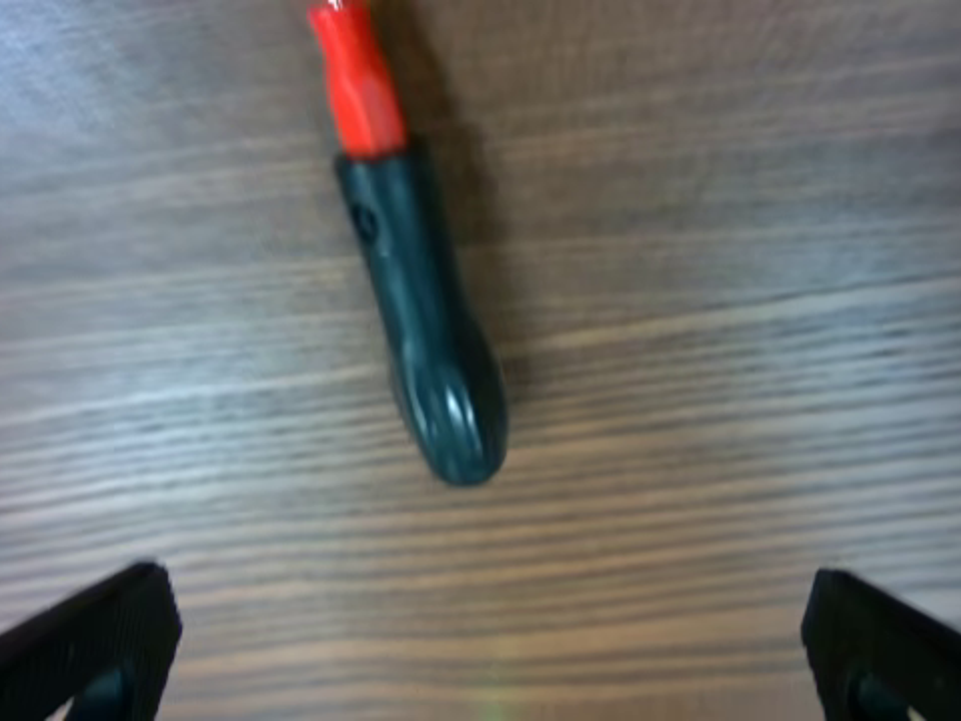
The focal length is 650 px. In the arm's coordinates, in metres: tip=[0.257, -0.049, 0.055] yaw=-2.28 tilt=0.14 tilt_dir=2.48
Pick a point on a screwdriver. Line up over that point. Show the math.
Screwdriver: at (447, 377)
Where the gripper would land: (491, 413)
Offset right in the picture ≈ -0.009 m
Offset up in the picture ≈ 0.009 m
Picture right, in the arm's axes = (cos(yaw), sin(yaw)) = (cos(-2.28), sin(-2.28)) = (-0.651, -0.759)
Picture up, in the arm's axes = (-sin(yaw), cos(yaw)) = (0.759, -0.651)
Move = offset right * picture right + offset up * picture up = -0.009 * (-0.651, -0.759) + 0.009 * (0.759, -0.651) = (0.013, 0.001) m
New position = tip + move = (0.257, -0.049) + (0.013, 0.001) = (0.270, -0.048) m
Length of the move = sqrt(0.013^2 + 0.001^2) = 0.013 m
Lined up to begin with (within 0.02 m)? 0.013 < 0.02, so yes
